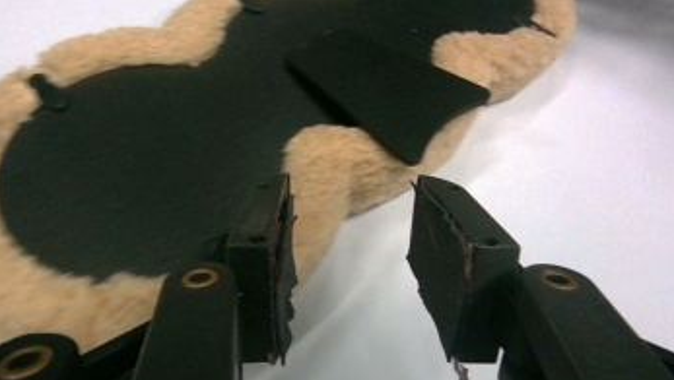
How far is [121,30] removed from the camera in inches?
6.39

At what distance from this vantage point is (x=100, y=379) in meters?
0.061

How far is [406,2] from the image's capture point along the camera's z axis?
0.202m

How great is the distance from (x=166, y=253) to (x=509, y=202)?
13.4 centimetres

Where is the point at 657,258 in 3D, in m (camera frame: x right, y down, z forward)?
(0.126, 0.027, 0.171)

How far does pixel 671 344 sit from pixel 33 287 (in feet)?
0.668

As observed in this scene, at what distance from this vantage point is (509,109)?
0.209m

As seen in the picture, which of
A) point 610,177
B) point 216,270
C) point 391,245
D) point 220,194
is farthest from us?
point 610,177

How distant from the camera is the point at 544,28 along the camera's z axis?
0.203 meters

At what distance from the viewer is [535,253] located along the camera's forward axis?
16.5 cm

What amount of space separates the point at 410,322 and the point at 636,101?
0.177 m

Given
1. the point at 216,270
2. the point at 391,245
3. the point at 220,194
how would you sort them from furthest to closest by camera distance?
the point at 391,245 → the point at 220,194 → the point at 216,270

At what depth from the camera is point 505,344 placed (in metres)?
0.078

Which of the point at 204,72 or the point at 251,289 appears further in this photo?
the point at 204,72

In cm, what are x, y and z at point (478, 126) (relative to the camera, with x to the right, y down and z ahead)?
(6.5, -2.9, 20.0)

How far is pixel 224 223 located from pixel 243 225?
4.8cm

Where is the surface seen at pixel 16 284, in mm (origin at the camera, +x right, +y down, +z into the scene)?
(-86, 25, 107)

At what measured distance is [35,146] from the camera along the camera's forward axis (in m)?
0.132

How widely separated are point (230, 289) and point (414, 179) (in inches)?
4.10

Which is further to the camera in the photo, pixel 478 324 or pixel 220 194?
pixel 220 194

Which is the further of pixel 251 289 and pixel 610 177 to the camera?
pixel 610 177

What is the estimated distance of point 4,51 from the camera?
19.1 centimetres

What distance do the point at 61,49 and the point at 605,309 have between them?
18.3cm
